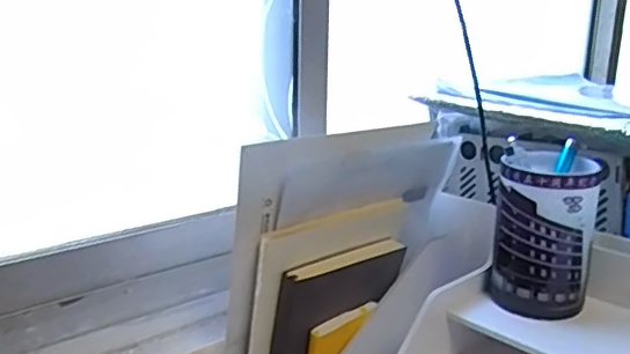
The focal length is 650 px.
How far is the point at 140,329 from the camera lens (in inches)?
25.18

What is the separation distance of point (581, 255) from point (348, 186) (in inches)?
8.03

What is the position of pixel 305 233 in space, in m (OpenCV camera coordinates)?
(-0.009, 0.049, 0.571)

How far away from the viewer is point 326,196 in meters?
0.576

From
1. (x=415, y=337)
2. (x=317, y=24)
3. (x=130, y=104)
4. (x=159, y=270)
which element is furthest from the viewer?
(x=130, y=104)

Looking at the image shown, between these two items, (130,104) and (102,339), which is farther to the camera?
(130,104)

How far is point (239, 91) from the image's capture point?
862 millimetres

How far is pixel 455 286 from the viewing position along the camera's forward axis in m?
0.551

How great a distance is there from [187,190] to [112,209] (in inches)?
4.17

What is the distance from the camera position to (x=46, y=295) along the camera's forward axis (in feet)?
1.883

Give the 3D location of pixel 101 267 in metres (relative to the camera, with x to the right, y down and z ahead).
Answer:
(-0.198, 0.084, 0.602)

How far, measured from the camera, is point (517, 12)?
107.7cm

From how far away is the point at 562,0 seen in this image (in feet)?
3.673

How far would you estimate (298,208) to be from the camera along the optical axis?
1.848ft

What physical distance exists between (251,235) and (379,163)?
5.30 inches

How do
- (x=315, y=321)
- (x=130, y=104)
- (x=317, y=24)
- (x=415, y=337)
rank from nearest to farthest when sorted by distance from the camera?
(x=415, y=337)
(x=315, y=321)
(x=317, y=24)
(x=130, y=104)

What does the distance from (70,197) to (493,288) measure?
1.897 feet

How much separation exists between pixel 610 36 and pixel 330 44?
68.7 centimetres

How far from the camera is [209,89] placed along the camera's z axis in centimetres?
83.9

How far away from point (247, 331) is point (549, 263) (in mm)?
265

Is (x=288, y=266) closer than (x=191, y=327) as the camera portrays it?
Yes

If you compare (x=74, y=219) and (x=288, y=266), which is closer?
(x=288, y=266)

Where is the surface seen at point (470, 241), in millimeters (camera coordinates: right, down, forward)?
(168, 69, 703)
